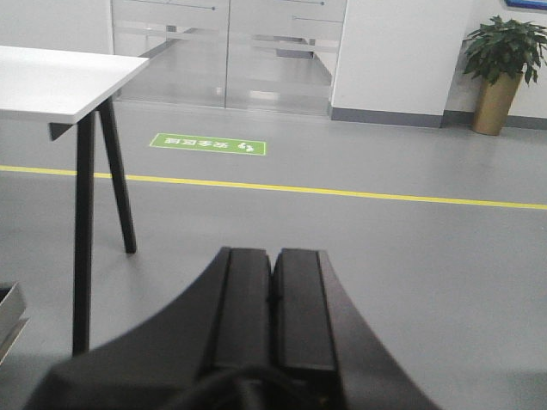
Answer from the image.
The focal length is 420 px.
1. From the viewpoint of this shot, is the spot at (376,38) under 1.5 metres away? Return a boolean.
false
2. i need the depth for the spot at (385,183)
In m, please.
2.64 metres
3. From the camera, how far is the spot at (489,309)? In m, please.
1.55 metres
